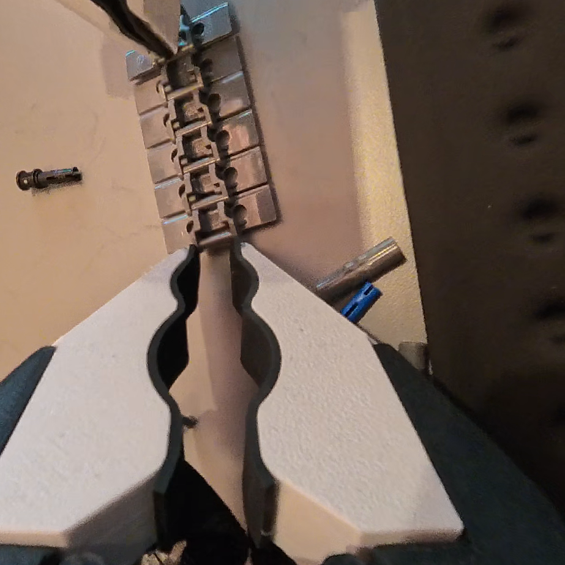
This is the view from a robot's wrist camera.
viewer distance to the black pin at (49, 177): 6.6 inches
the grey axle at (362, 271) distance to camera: 5.4 inches
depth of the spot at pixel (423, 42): 5.0 inches
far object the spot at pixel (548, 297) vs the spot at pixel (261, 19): The spot at pixel (261, 19)
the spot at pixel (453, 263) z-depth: 4.8 inches
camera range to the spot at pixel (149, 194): 6.5 inches
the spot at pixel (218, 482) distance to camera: 6.0 inches
